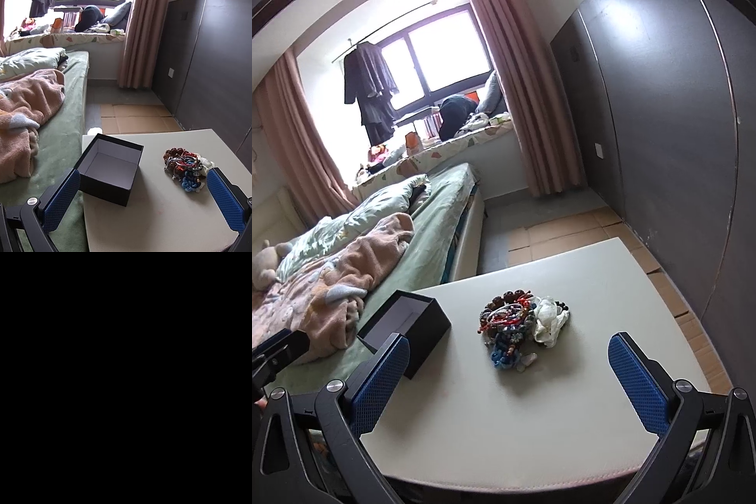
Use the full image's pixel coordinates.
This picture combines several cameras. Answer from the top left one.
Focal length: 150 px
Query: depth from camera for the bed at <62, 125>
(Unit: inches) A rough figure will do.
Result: 16
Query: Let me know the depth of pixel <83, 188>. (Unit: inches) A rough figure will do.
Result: 10
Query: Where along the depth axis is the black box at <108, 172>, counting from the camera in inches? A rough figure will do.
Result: 12
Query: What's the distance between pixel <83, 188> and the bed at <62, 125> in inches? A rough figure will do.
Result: 9
